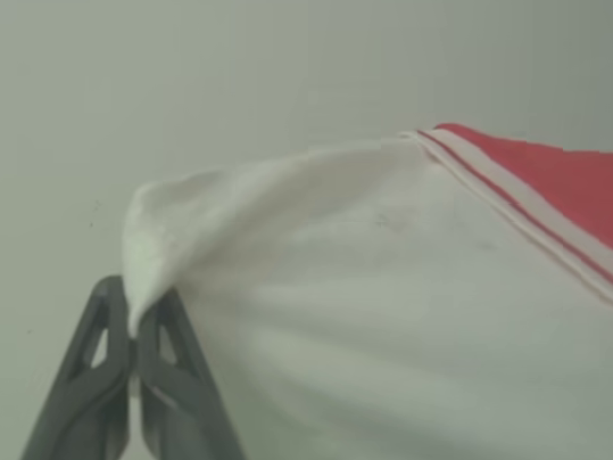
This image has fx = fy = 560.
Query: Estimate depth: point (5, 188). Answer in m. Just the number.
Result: 0.381
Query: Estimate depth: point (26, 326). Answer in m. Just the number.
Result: 0.372
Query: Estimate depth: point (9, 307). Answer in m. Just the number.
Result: 0.370
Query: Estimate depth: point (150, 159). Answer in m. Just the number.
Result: 0.426
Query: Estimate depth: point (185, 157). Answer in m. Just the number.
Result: 0.438
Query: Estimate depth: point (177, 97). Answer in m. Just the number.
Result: 0.443
